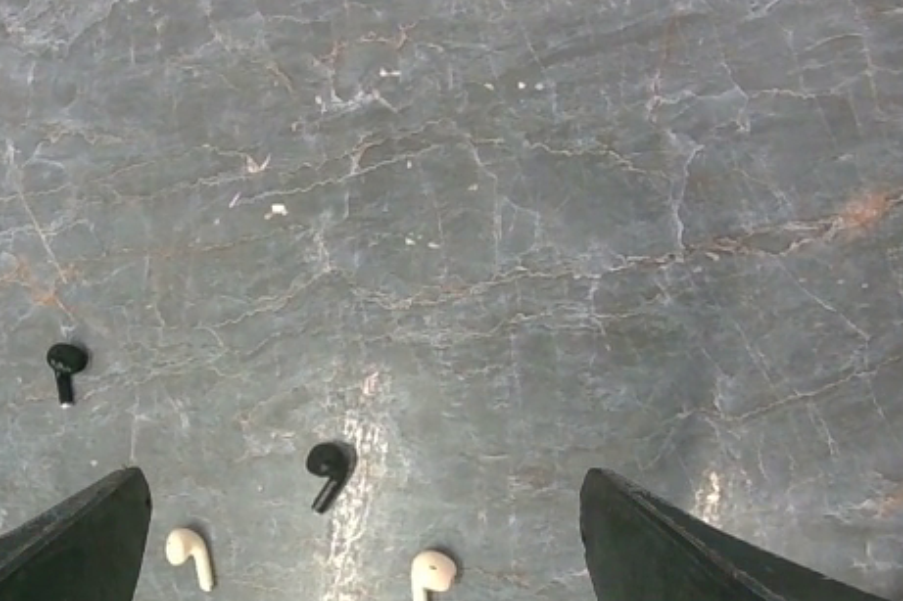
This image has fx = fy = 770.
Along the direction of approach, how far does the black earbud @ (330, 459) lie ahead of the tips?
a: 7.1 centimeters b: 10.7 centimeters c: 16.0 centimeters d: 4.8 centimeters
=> b: 10.7 centimeters
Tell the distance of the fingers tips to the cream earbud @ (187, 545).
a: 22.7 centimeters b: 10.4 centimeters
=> a: 22.7 centimeters
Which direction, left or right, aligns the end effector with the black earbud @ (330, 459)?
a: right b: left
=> b: left
